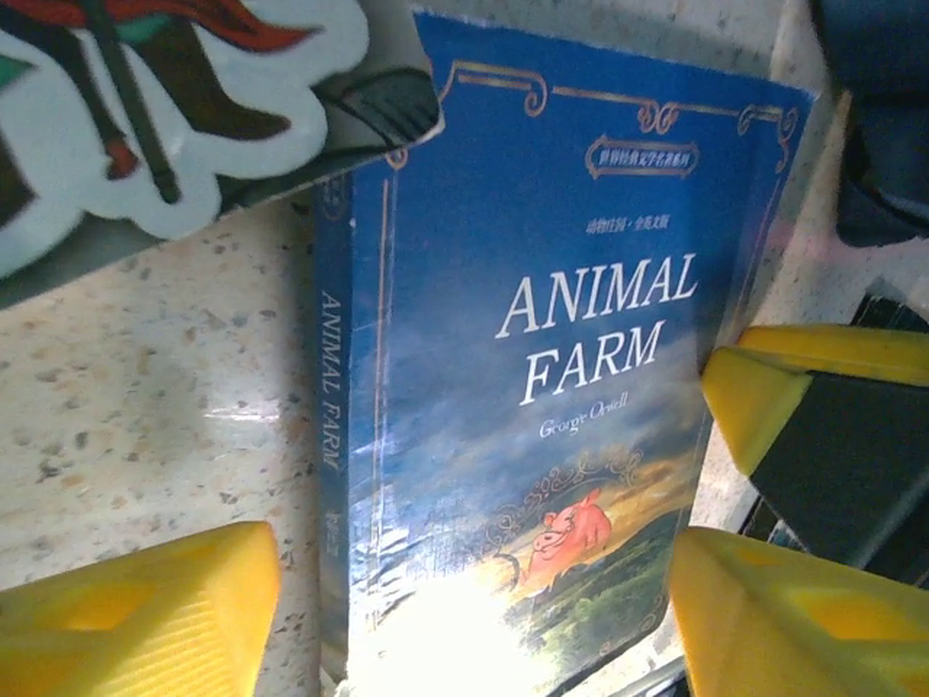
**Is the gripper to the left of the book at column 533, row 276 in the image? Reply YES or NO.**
YES

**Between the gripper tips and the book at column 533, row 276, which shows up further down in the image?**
the gripper tips

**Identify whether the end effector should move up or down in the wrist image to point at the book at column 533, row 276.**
up

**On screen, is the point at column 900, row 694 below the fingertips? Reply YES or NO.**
YES

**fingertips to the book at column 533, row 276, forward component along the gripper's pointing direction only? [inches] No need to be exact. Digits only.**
2

